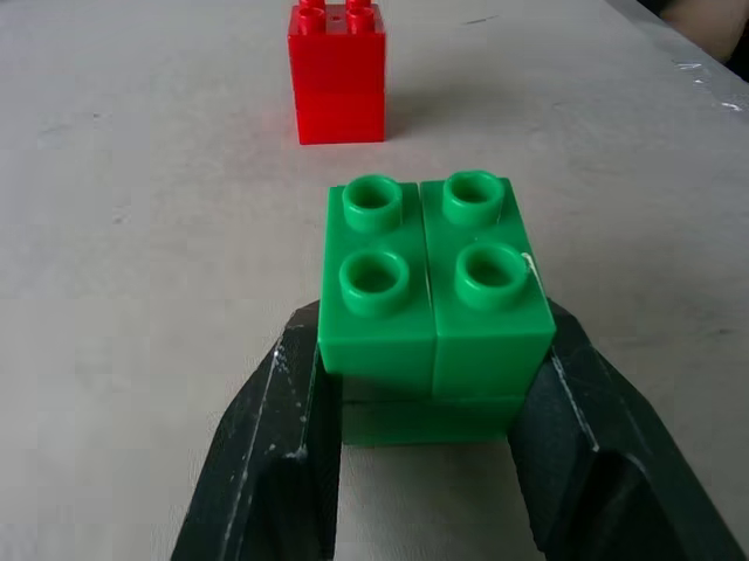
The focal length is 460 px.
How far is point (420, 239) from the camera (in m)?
0.077
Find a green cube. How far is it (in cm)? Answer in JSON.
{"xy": [376, 338], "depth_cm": 6.5}
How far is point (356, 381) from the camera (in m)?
0.073
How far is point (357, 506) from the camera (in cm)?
8.2
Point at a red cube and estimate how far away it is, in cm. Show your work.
Pixel: (336, 40)
Edge pixels: (291, 72), (384, 72)
Apparent size = 384 − 291 = 93 px
True size ≈ 3.2 cm
Distance = focal length × true size ÷ apparent size = 460 × 3.2 ÷ 93 = 15.8 cm
